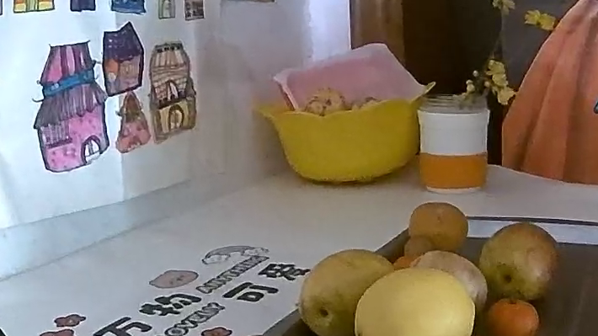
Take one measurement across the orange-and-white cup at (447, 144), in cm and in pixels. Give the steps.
Real size ~ 7.7 cm
Endpoints: (420, 144), (488, 144)
Apparent size = 488 - 420 = 68 px
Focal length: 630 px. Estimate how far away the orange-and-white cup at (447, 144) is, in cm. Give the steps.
Distance = focal length * real size / apparent size = 630 * 7.7 / 68 = 71.3 cm
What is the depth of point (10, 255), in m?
0.479
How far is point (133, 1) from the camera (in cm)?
56.0
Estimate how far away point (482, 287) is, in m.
0.364
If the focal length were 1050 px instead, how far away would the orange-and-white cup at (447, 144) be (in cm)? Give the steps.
Distance = focal length * real size / apparent size = 1050 * 7.7 / 68 = 118.9 cm
